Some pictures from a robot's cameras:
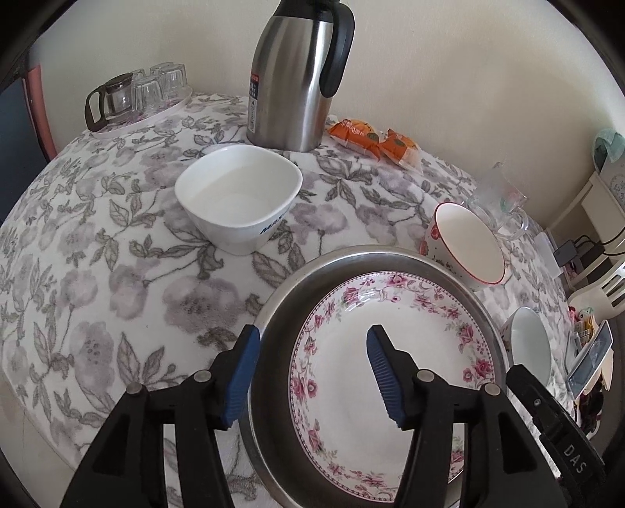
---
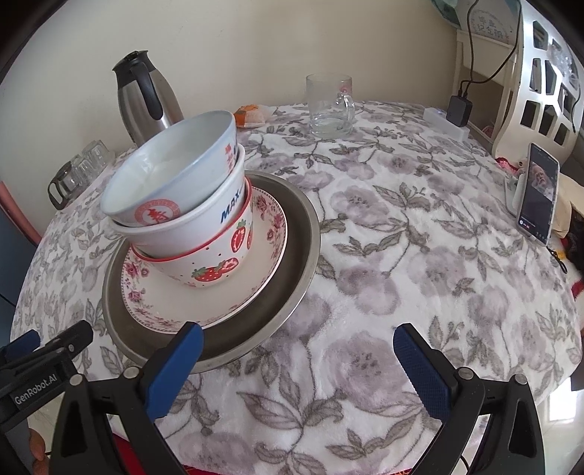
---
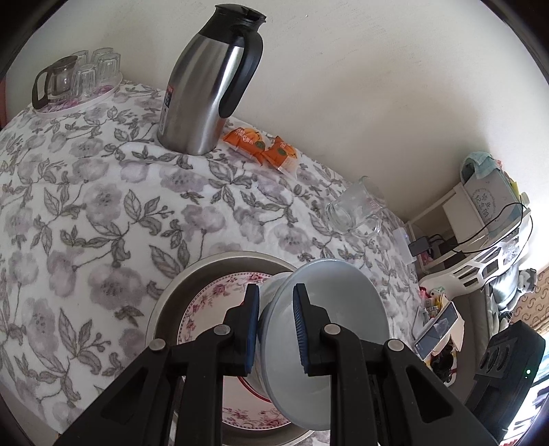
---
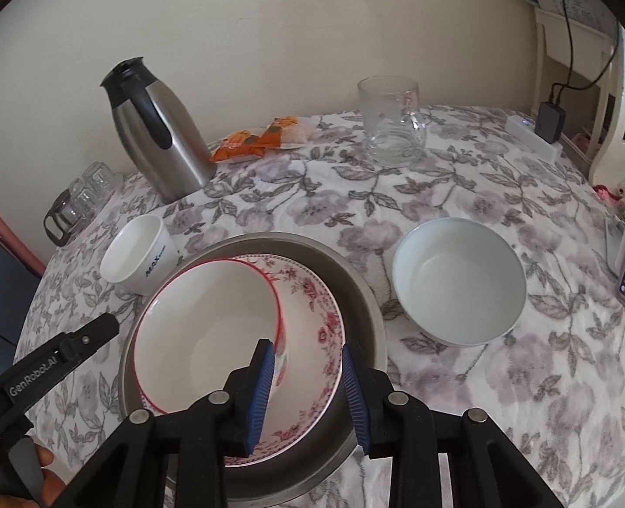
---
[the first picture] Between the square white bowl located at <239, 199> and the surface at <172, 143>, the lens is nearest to the square white bowl located at <239, 199>.
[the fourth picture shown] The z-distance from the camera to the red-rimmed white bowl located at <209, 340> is 206 mm.
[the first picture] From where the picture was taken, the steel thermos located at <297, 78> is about 236 mm away.
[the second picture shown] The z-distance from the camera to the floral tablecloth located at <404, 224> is 252 mm.
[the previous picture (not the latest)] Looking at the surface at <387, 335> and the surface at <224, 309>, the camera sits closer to the surface at <387, 335>.
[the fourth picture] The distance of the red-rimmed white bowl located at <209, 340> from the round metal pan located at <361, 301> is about 130 mm.
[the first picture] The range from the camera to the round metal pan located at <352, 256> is 190 mm.
